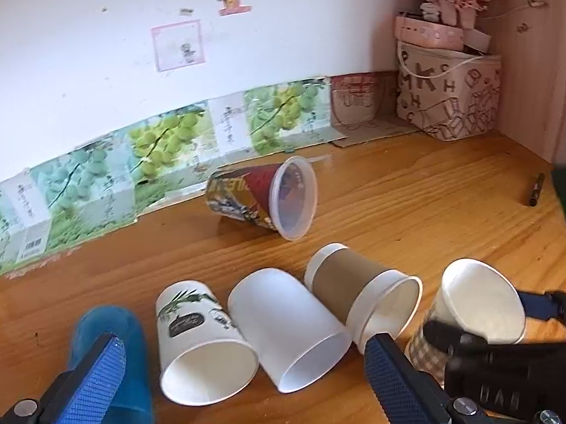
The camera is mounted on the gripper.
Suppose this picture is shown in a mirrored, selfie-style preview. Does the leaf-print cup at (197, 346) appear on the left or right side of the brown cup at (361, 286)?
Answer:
right
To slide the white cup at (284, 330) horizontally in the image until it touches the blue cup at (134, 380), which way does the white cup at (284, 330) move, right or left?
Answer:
left
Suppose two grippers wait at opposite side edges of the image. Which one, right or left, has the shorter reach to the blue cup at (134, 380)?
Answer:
left
